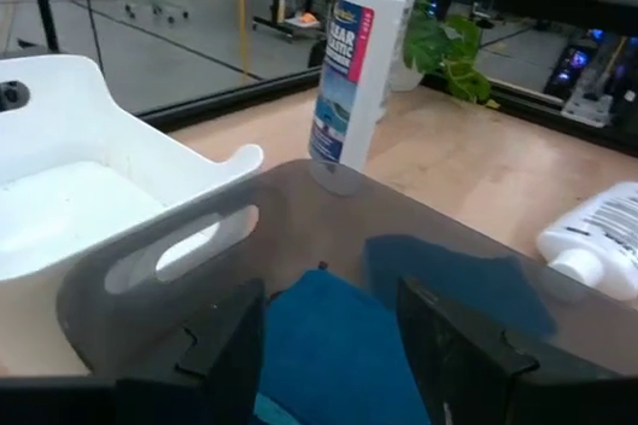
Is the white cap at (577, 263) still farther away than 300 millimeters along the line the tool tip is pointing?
no
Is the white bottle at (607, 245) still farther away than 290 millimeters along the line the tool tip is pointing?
no
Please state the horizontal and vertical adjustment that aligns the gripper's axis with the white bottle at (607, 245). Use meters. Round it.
right 0.20 meters and down 0.05 meters
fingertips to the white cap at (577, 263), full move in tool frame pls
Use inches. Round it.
right 7 inches, down 2 inches and forward 5 inches
